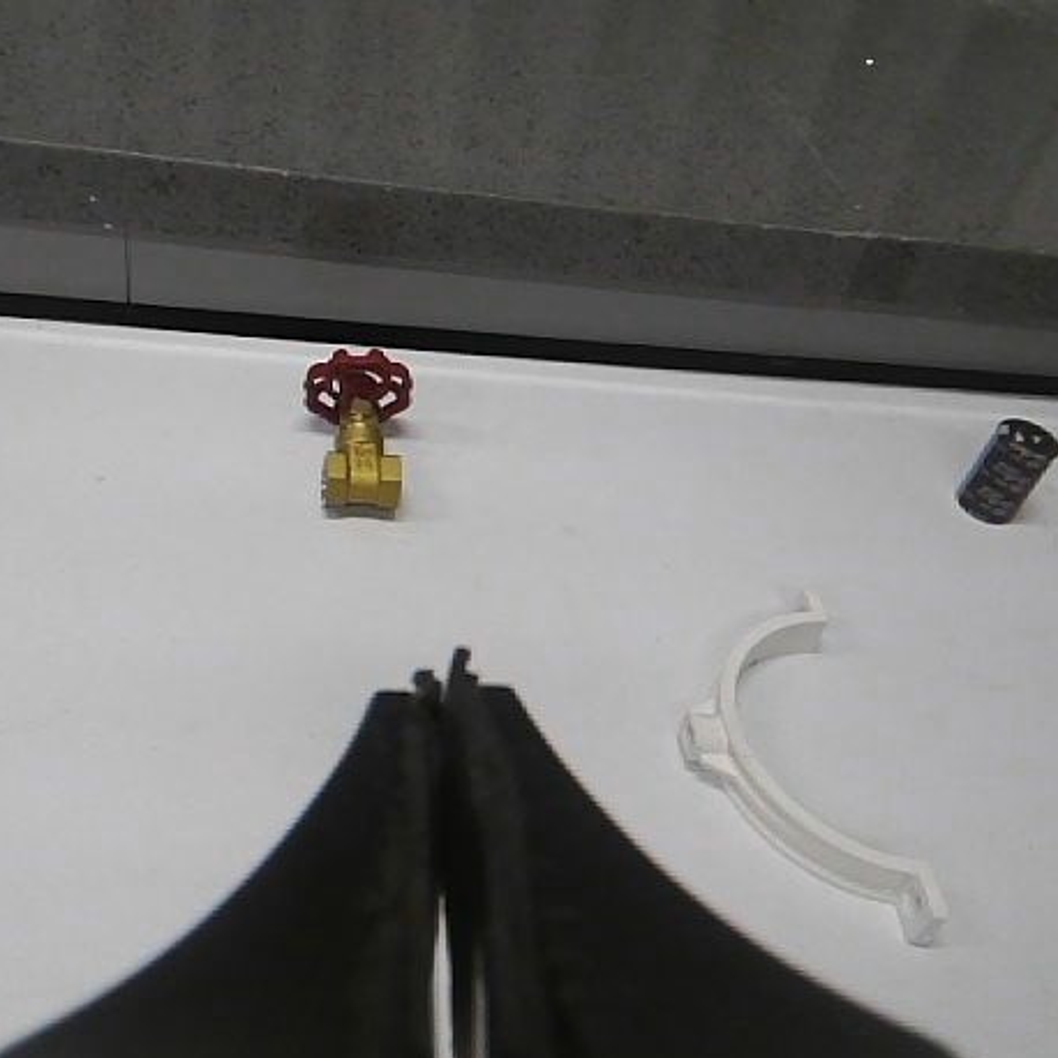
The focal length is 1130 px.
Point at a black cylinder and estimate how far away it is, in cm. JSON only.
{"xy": [1022, 449], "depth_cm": 55.4}
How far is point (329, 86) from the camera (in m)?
0.537
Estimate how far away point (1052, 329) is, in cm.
65.1
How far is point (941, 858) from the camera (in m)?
0.425
